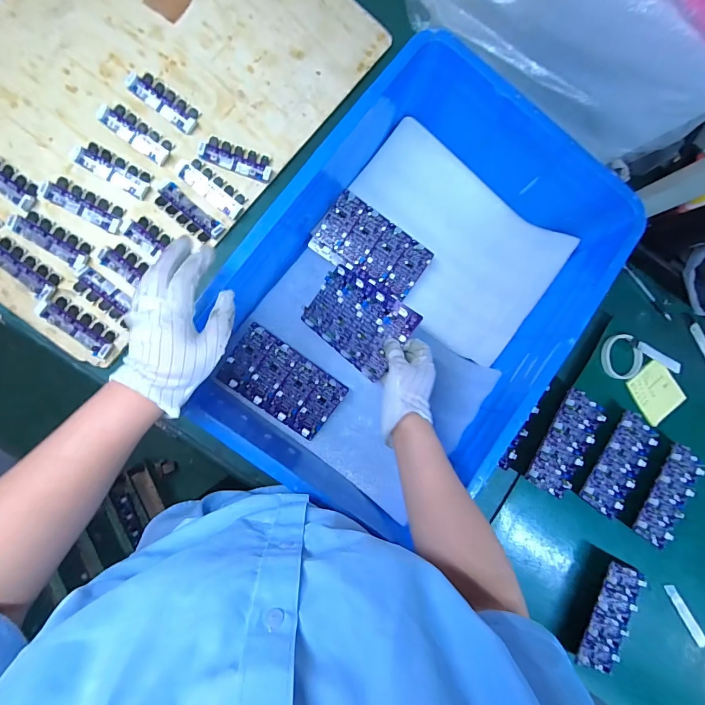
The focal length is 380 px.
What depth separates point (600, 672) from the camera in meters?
0.703

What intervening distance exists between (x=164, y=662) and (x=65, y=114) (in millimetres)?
801

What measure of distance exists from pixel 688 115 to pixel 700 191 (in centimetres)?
17.2

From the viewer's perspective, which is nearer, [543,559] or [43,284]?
[43,284]

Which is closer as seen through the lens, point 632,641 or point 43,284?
point 43,284

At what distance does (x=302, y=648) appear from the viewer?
0.705ft

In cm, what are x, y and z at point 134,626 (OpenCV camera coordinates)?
(-12.2, 15.3, 21.3)

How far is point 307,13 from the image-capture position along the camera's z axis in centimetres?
69.4

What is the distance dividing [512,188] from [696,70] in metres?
0.256

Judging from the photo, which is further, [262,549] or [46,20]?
[46,20]

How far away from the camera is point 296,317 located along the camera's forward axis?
665mm

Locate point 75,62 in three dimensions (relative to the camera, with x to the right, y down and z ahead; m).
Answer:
(-0.468, -0.490, 0.630)

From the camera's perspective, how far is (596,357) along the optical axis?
74.9 centimetres

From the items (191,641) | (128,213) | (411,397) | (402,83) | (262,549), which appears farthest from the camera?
(128,213)

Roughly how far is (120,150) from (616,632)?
1.241m

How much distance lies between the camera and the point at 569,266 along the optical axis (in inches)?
25.36

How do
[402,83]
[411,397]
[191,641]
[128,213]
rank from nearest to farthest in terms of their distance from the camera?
[191,641] → [411,397] → [402,83] → [128,213]

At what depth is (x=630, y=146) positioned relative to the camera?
62.3cm

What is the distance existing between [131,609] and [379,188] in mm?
659

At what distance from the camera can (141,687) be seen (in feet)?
0.613

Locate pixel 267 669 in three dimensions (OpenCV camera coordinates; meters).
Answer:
(-0.043, 0.161, 0.192)

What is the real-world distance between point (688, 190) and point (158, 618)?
35.63 inches

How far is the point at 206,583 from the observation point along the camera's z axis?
0.791 feet
